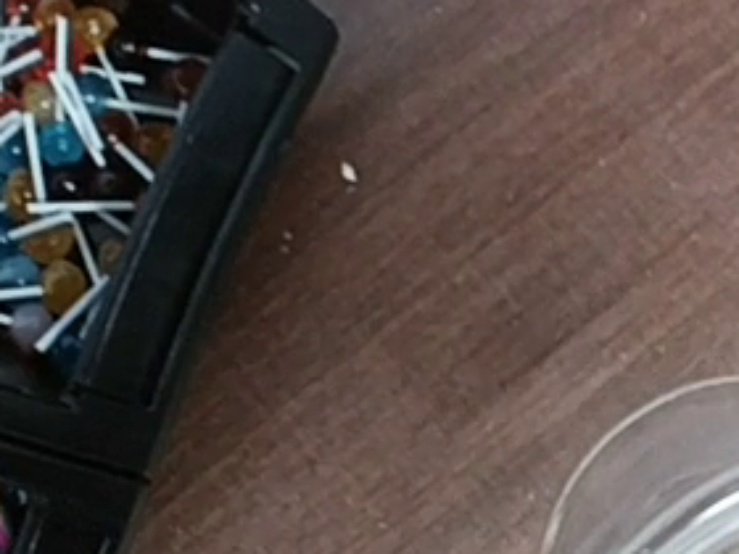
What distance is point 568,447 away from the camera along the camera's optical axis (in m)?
0.223

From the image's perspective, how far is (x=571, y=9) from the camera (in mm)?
242

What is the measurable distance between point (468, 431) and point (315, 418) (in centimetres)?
4.0

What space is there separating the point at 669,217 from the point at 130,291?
0.140 metres

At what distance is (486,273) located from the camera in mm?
233

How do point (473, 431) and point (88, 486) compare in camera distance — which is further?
point (473, 431)

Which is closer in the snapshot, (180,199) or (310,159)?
(180,199)

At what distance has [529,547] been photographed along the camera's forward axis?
22.0 centimetres

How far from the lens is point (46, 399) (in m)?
0.186

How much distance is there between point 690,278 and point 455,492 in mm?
84

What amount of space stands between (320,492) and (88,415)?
67mm

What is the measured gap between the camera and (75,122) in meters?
0.232

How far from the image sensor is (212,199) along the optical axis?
0.209m

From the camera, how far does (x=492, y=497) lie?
0.224 metres

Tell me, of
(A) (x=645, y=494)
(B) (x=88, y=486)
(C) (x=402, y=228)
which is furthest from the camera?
(C) (x=402, y=228)

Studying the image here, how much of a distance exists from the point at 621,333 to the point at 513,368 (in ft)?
0.098

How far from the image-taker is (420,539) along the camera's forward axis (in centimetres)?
22.4

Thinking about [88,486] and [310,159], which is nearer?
[88,486]

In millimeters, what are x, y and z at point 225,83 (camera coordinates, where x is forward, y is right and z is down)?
(205, -35, -45)

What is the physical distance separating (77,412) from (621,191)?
0.149 m

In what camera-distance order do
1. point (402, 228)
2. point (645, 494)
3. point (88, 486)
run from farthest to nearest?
1. point (402, 228)
2. point (645, 494)
3. point (88, 486)

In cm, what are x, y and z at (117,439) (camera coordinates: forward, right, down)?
(19.8, -5.9, 3.7)

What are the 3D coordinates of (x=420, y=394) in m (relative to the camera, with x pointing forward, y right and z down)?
(0.230, 0.013, 0.031)
